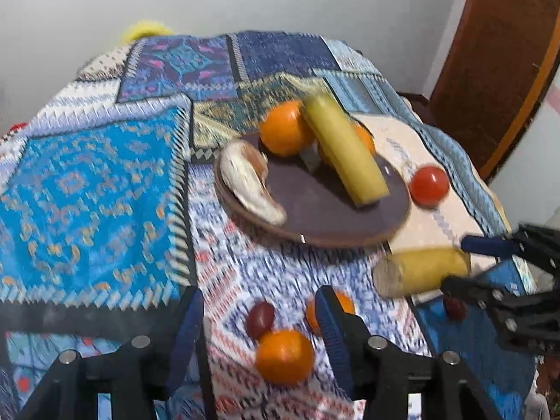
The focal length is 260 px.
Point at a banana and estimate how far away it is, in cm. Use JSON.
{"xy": [345, 150], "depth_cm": 21.1}
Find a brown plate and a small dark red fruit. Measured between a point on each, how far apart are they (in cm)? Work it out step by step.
Brown plate: at (314, 210), depth ≈ 22.8 cm
Small dark red fruit: at (260, 319), depth ≈ 16.4 cm
Difference in the image plane ≈ 8.8 cm
Depth difference = 22.8 - 16.4 = 6.4 cm
Distance = sqrt(difference in the image plane^2 + depth difference^2) = sqrt(8.8^2 + 6.4^2) = 10.9 cm
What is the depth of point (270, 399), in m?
0.142
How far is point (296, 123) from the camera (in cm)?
23.8
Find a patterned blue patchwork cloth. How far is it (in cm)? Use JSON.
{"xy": [89, 205], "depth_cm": 20.6}
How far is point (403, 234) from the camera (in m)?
0.231
